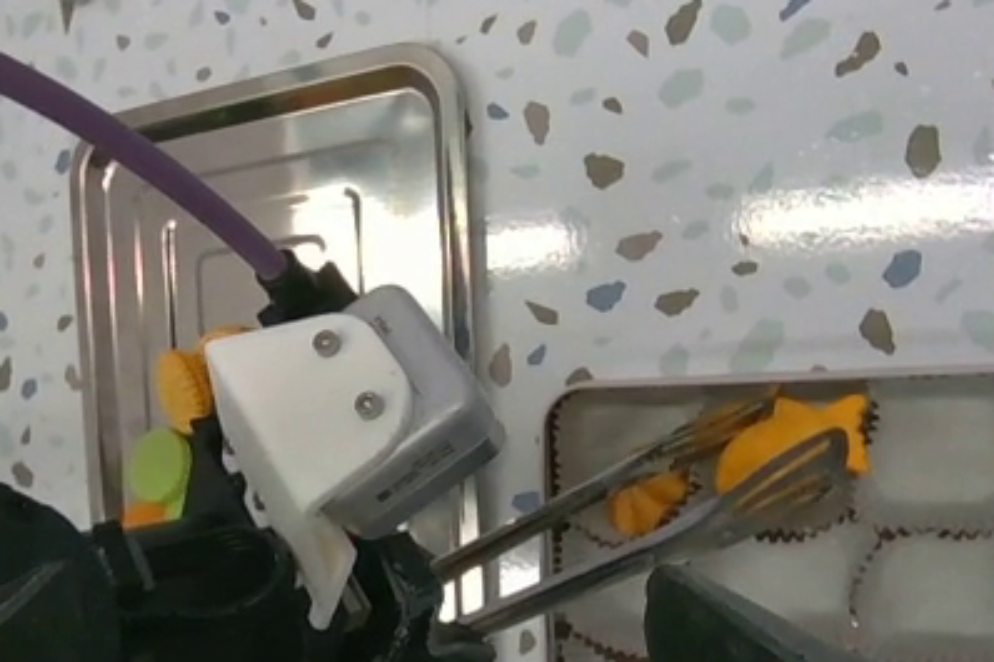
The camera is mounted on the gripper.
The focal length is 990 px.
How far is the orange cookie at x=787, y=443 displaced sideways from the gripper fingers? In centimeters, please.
Best guess: 16.5 cm to the right.
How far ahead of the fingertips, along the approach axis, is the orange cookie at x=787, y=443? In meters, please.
The orange cookie at x=787, y=443: 0.172 m.
